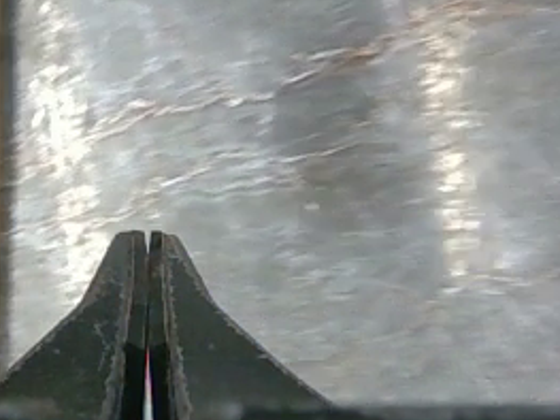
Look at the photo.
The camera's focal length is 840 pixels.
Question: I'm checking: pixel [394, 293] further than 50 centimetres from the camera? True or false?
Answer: False

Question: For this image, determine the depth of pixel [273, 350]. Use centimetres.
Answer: 21.2 centimetres from the camera.

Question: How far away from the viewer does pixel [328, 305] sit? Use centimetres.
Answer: It's about 20.7 centimetres away.

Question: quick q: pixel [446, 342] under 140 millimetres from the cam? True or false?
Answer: False

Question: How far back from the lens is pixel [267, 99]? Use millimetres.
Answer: I'd estimate 189 millimetres.

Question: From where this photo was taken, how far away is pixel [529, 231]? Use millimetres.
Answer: The camera is 196 millimetres from pixel [529, 231].

